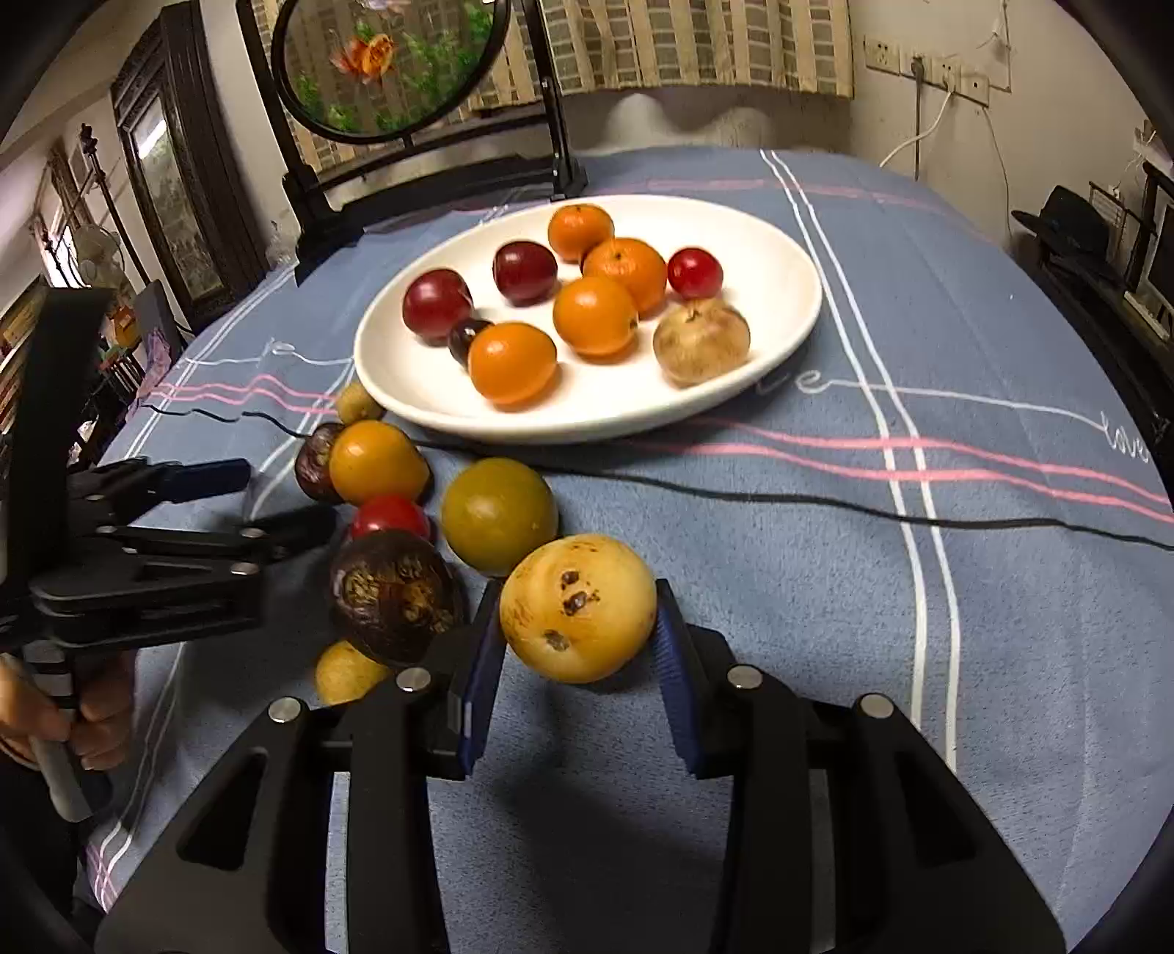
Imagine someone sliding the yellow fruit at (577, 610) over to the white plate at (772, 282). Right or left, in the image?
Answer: right
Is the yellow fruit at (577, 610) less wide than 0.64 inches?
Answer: Nope
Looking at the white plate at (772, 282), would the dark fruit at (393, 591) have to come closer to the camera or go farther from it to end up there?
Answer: farther
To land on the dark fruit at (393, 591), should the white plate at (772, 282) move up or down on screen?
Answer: down
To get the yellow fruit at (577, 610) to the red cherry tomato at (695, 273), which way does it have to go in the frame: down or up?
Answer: up
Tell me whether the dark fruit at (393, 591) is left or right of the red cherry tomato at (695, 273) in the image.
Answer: left
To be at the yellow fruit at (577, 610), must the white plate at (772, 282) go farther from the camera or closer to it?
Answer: closer
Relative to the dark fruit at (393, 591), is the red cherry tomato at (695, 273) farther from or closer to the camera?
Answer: farther
